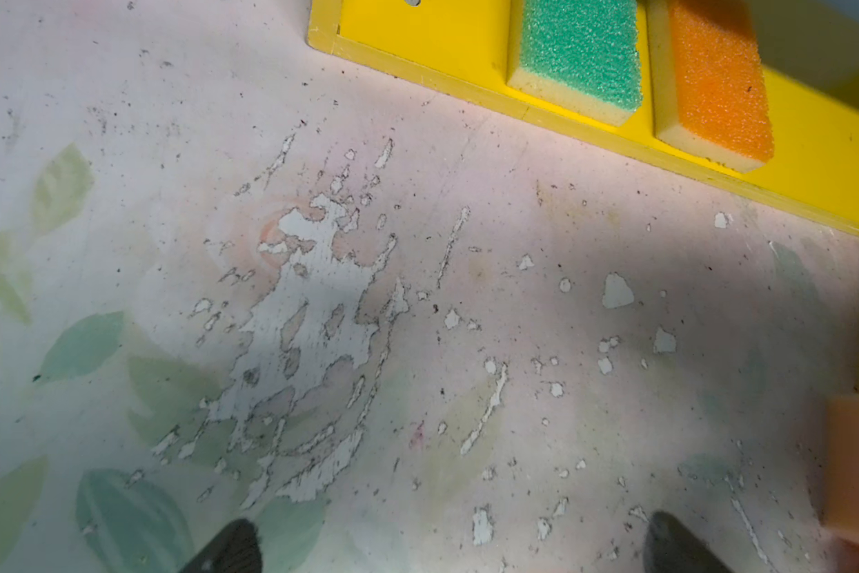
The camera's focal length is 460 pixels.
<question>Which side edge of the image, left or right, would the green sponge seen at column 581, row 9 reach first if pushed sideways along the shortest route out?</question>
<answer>right</answer>
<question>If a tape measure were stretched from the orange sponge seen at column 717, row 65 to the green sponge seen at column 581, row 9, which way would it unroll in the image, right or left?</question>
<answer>left</answer>
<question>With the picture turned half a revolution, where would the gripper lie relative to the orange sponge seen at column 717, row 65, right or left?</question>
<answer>right</answer>
